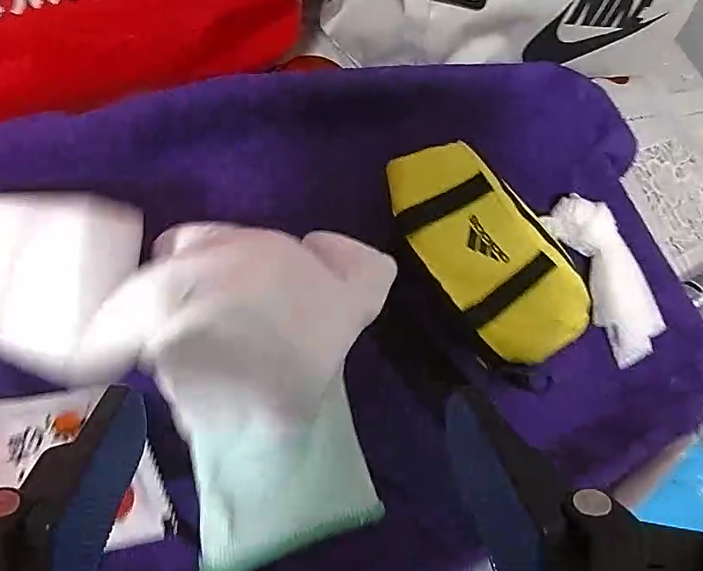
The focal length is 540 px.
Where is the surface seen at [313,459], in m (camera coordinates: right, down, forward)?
(-0.013, 0.063, 0.188)

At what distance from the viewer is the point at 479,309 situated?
0.715 feet

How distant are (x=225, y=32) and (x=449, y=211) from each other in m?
0.126

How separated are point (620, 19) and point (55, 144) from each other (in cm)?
32.0

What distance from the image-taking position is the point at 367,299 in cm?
18.8

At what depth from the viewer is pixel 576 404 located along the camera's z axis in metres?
0.240

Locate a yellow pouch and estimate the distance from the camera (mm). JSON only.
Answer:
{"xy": [491, 261], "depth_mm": 230}

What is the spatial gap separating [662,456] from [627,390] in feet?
0.165

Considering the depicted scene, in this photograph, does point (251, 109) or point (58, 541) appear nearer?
point (58, 541)

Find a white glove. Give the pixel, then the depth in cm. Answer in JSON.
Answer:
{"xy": [270, 340], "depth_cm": 16.0}

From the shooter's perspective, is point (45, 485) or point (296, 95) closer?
point (45, 485)

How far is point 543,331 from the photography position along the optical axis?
222 mm

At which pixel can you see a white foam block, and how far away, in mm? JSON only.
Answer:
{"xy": [24, 270], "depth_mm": 163}

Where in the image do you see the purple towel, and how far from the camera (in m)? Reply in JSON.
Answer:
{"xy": [270, 137], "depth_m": 0.236}

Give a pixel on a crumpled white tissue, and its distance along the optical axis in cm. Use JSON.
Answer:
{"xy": [614, 278], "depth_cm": 24.7}

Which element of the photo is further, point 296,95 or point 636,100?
point 636,100

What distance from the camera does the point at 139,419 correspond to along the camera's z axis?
0.356 ft

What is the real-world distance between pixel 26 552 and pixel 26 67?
19.8 centimetres

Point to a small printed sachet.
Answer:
(41, 446)

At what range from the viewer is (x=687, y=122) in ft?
1.220

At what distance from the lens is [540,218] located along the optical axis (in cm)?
26.6

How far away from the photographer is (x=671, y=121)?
1.191 ft

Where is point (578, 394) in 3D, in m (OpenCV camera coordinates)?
(0.110, 0.053, 0.242)
